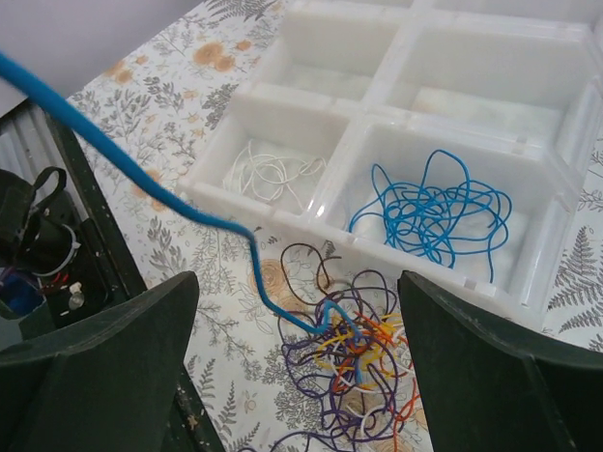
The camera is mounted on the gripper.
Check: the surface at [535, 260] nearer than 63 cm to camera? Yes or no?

Yes.

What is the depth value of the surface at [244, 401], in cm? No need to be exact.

About 33 cm.

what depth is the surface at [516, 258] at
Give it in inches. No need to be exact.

About 13 in.

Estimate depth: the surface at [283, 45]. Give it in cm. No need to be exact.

About 46 cm.

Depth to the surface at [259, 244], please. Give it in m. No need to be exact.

About 0.39 m.

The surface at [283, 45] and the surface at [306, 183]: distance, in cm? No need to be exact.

About 18 cm.

